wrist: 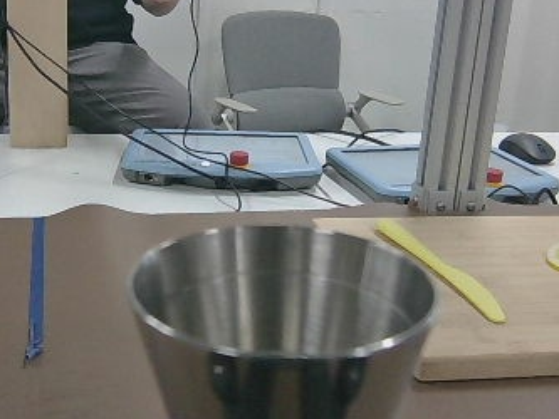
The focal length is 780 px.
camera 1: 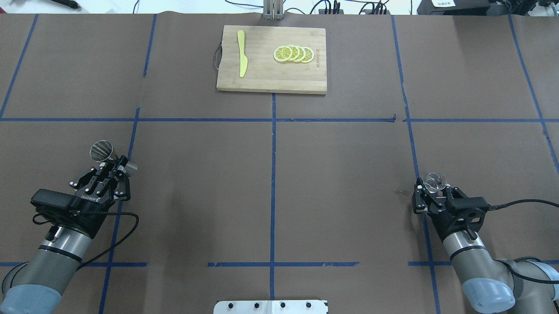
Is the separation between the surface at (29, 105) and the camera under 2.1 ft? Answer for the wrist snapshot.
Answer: nope
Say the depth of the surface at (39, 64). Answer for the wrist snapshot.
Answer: That's 4.0 ft.
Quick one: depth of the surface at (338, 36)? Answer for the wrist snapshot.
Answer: About 8.5 ft from the camera.
